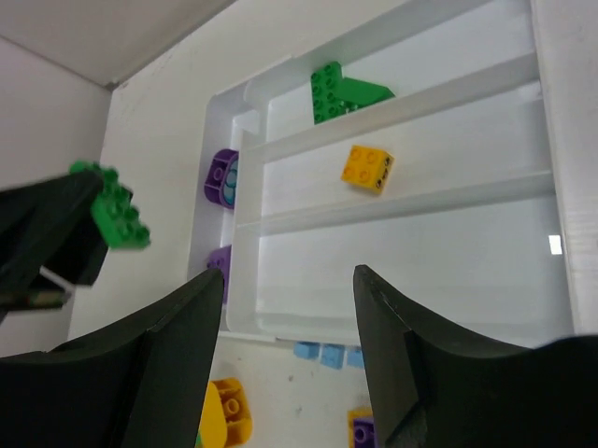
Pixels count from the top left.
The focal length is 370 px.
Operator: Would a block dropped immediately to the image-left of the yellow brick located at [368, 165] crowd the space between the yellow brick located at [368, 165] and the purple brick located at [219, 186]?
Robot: yes
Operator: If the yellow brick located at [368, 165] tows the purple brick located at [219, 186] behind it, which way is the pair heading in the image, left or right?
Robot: right
